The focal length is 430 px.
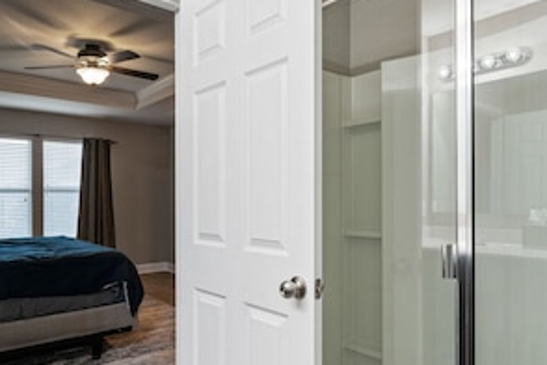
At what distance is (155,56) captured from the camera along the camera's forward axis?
417cm

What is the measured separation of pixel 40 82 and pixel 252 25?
4.18 m

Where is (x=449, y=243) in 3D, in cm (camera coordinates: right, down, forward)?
(74, 26, 185)

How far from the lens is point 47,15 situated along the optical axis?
10.4 feet

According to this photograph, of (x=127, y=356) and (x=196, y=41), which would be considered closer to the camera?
(x=196, y=41)

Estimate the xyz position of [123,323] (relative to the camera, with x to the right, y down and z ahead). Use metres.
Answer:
(-1.21, 1.13, 3.43)

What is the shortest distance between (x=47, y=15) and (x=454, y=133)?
294 centimetres

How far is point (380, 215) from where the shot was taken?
7.71ft

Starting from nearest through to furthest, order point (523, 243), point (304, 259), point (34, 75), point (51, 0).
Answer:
point (304, 259) → point (523, 243) → point (51, 0) → point (34, 75)

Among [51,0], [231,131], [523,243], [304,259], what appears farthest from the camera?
[51,0]

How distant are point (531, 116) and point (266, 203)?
4.01 feet

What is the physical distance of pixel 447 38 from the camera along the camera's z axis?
1935 millimetres

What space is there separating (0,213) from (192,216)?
513 cm

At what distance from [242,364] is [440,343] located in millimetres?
1062

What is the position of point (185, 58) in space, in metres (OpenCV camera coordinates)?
(-0.38, -0.52, 1.86)

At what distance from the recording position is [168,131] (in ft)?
24.0

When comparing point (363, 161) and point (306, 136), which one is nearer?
point (306, 136)

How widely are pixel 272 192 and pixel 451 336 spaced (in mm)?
1170

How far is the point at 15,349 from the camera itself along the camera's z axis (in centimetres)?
294

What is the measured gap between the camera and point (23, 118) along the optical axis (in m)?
5.87

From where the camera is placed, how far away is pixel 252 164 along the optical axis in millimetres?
1481

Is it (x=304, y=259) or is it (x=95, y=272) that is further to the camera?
(x=95, y=272)

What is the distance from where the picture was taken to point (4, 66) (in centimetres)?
431
